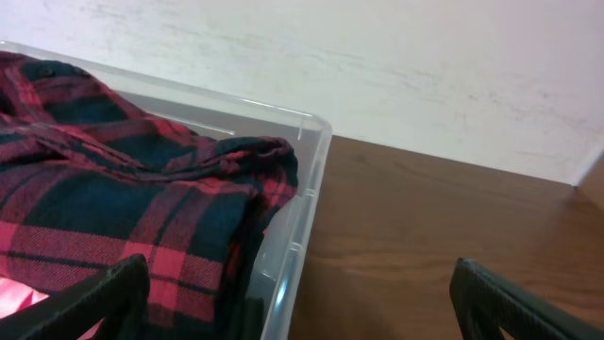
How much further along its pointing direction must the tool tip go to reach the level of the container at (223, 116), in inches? 10.1 in
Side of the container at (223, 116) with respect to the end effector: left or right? left
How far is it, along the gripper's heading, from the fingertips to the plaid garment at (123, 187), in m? 0.077 m
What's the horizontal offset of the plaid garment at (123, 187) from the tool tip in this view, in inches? 3.9 in to the left
